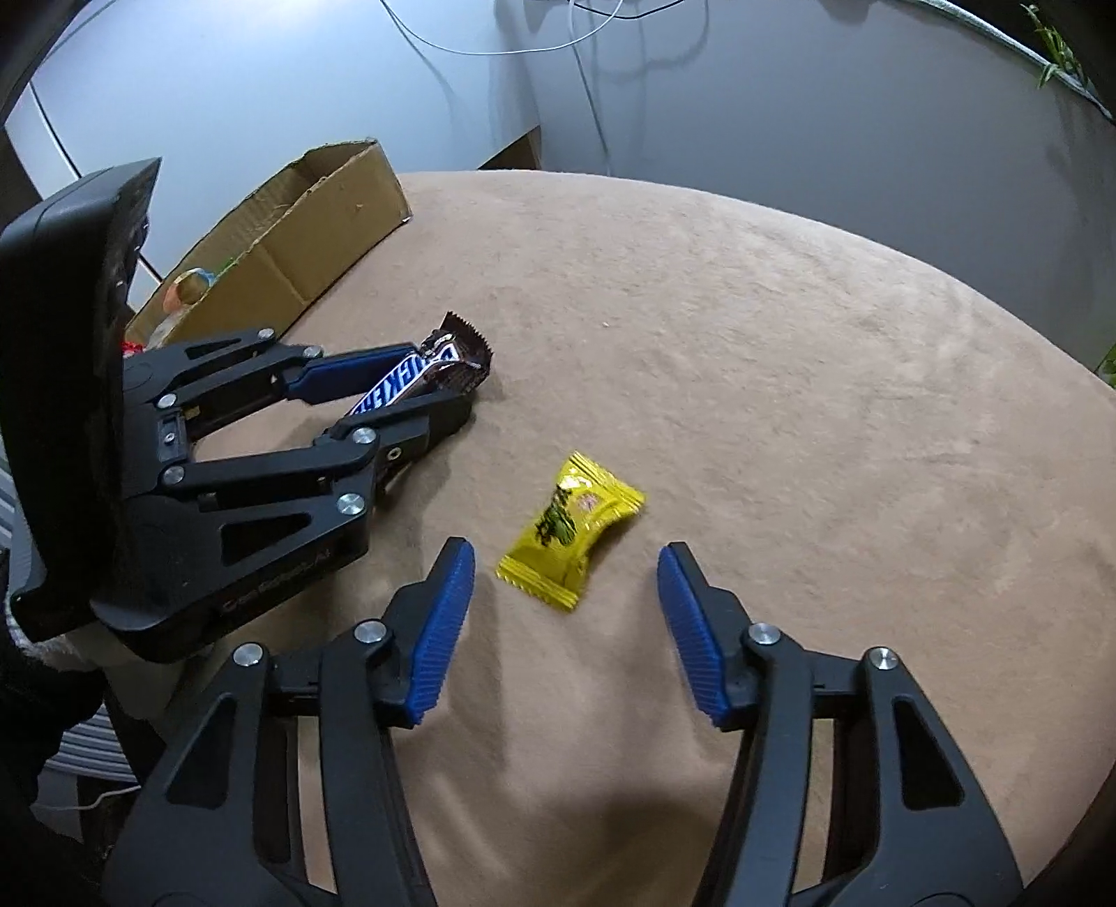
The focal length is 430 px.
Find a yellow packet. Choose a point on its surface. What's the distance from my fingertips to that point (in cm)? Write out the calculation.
Where the fingertips would meet: at (565, 560), depth ≈ 12.9 cm
Yellow packet: at (548, 559), depth ≈ 12.3 cm
Ahead = object depth - fingertip depth = 12.3 - 12.9 = -0.6 cm
Right of the fingertips ≈ -0.5 cm
Down from the fingertips ≈ -0.2 cm
Total distance = sqrt(ahead^2 + right^2 + down^2) = sqrt((-0.6)^2 + (-0.5)^2 + (-0.2)^2) = 0.8 cm
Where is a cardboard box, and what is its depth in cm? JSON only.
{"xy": [304, 228], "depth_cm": 19.8}
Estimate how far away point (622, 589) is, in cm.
12.2
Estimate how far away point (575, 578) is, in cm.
12.1
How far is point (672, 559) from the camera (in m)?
0.104
